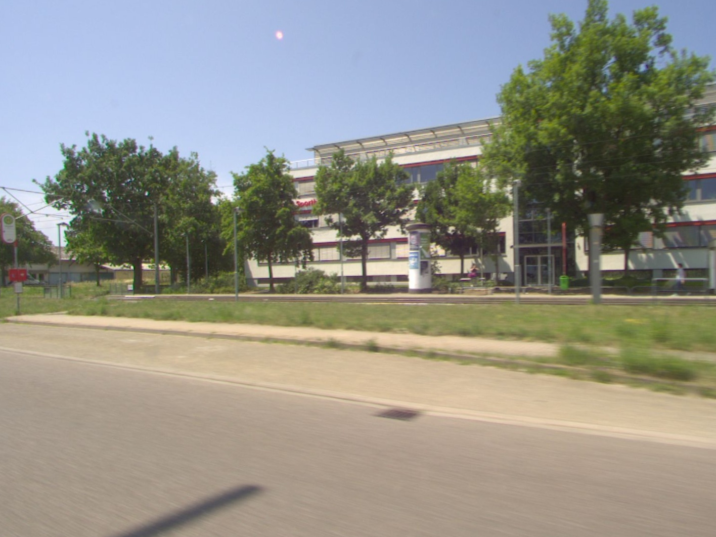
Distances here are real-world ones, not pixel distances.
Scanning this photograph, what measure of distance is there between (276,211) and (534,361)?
32.2 meters

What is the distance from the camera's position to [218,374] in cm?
850

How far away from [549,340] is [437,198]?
1133 inches

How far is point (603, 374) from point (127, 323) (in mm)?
14403

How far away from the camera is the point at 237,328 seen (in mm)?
13908

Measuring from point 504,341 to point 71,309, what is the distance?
21.5 meters

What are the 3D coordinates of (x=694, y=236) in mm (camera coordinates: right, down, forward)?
(23877, -2218, 33408)

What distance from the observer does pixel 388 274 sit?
150 ft

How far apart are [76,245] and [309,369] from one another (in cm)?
7498

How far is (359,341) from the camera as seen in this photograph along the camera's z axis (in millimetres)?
10616

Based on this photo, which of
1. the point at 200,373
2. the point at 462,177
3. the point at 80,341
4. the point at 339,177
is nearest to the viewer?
the point at 200,373

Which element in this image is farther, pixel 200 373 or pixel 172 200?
pixel 172 200

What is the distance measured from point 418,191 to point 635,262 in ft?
56.5

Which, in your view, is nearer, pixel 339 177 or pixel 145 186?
pixel 339 177

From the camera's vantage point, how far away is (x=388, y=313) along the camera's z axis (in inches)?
607

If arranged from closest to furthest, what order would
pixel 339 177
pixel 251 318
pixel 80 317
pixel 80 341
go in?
pixel 80 341 < pixel 251 318 < pixel 80 317 < pixel 339 177

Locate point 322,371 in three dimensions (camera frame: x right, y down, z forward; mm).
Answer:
(-569, 1649, 8276)

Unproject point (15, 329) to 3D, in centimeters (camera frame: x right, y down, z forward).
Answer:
(-1105, 192, 1711)

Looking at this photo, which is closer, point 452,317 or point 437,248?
point 452,317

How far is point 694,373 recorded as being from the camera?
622 centimetres

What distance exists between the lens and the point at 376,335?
37.9ft

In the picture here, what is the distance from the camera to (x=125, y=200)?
43388mm

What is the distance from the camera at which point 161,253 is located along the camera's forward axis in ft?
176
